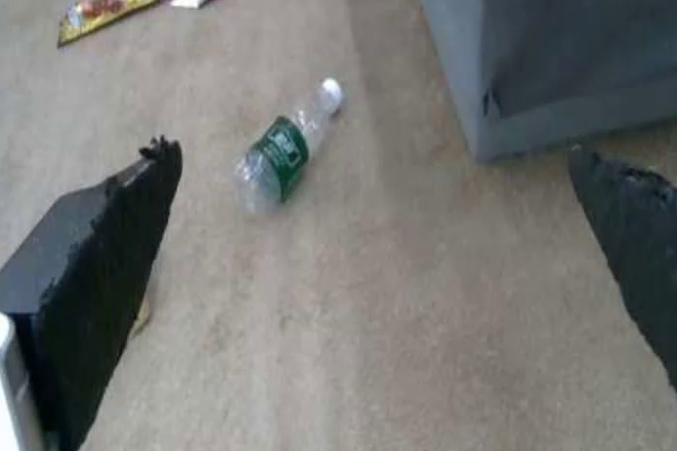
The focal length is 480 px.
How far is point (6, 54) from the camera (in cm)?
92.1
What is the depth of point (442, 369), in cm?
46.1
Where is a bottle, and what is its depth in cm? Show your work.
Location: (284, 149)
Edges: (269, 127), (312, 157)
Apparent span = sqrt((312 - 269)^2 + (157 - 127)^2) = 52 px
Actual span ≈ 6.1 cm
Depth = focal length * actual span / apparent span = 480 * 6.1 / 52 = 56.3 cm
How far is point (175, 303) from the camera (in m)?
0.552
